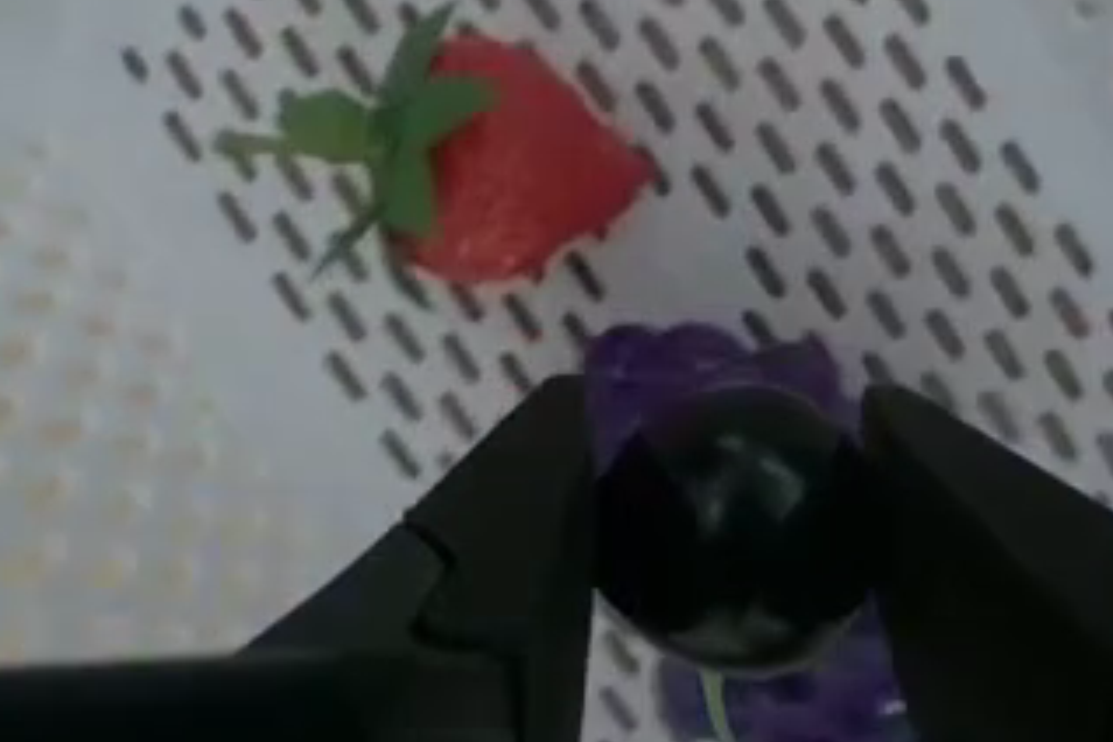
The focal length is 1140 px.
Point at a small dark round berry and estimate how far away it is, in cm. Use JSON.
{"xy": [726, 537], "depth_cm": 9.3}
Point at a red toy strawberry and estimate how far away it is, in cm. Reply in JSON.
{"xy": [512, 166], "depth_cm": 14.1}
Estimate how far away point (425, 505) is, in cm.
7.9
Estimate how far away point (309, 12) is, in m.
0.17
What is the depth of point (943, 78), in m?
0.16
